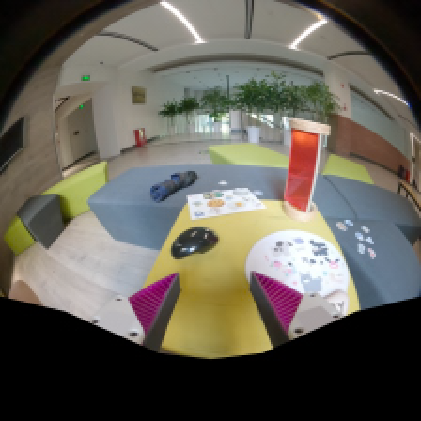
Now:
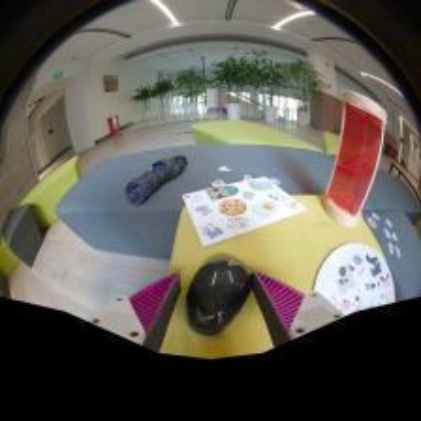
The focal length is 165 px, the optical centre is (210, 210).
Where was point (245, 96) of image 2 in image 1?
[265, 119]
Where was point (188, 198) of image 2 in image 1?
[190, 197]
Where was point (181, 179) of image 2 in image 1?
[190, 188]
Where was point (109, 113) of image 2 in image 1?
[136, 125]
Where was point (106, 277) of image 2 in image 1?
[121, 262]
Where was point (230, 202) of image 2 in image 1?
[215, 200]
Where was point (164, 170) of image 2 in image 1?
[179, 180]
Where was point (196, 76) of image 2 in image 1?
[220, 96]
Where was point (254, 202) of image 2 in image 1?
[231, 201]
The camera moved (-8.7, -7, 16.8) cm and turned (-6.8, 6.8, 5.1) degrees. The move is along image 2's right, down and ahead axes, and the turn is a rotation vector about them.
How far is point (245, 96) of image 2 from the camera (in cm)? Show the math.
Match in image 1: (265, 119)
Lens distortion: too large to triangulate
Estimated depth ≈ 356.7 cm
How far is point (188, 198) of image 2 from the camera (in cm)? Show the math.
Match in image 1: (190, 197)
Lens distortion: small
With the camera's turn undone = (190, 197) rotated by (6.8, -6.8, -5.1) degrees = (167, 179)
Disparity in x = 167 - 188 = -21 px
Pixels from centre = 167 - 210 = -43 px
Depth = (focal length * move right - pixels from centre * move ahead) / disparity = (165 * (-8.7) - (-43) * 16.8) / (-21) = (-1435.5 - (-722.4)) / (-21) = -713.1 / (-21) = 34.0 cm
